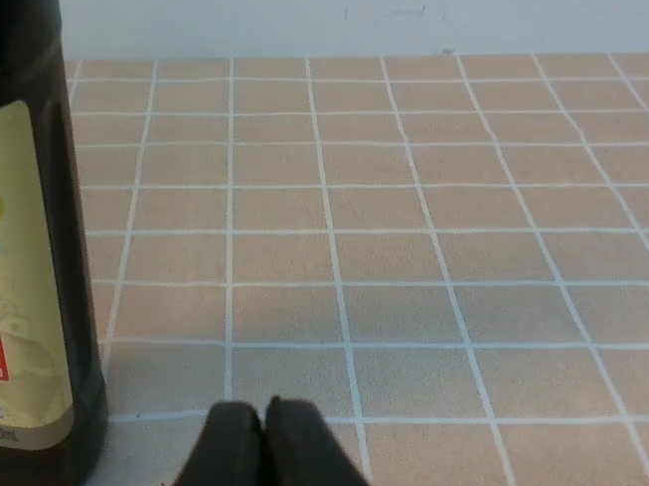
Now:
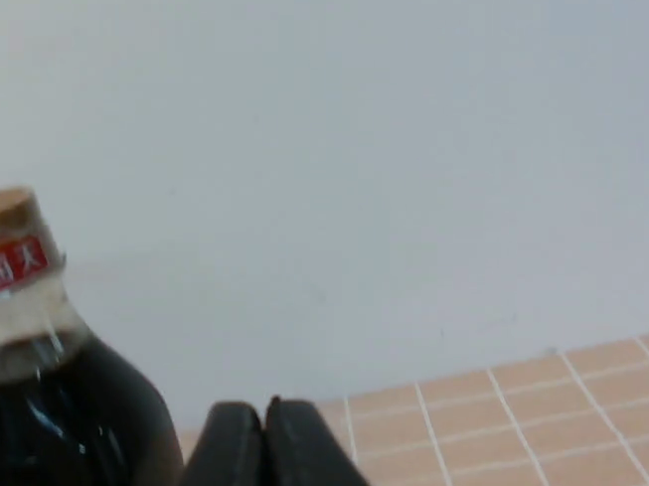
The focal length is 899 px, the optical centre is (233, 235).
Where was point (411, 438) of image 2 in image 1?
[292, 108]
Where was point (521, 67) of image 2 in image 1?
out of view
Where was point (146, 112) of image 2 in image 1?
out of view
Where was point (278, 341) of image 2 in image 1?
out of view
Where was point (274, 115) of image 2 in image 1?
out of view
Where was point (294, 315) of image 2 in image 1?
out of view
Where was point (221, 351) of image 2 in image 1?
out of view
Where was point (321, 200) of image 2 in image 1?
out of view
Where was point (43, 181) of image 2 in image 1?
out of view
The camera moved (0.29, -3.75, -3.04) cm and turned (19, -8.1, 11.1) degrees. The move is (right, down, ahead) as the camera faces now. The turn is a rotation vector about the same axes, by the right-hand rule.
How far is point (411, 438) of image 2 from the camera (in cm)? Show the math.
Match in image 1: (292, 108)
Lens distortion: small
Without the rotation = (292, 108) rotated by (-19, 8.1, -11.1) degrees = (426, 386)
Shift in y = 386 − 438 = -52 px
Pixels from centre = 386 − 235 = 151 px
Depth = (focal length × move down − pixels from centre × move ahead) ÷ shift = (899 × (-3.75) − 151 × (-3.04)) ÷ (-52) = (-3371.25 − (-459.04)) ÷ (-52) = -2912.21 ÷ (-52) = 56.0 cm
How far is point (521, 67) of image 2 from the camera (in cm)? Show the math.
Match in image 1: out of view, so can't triangulate
Estimated depth ≈ 55.0 cm
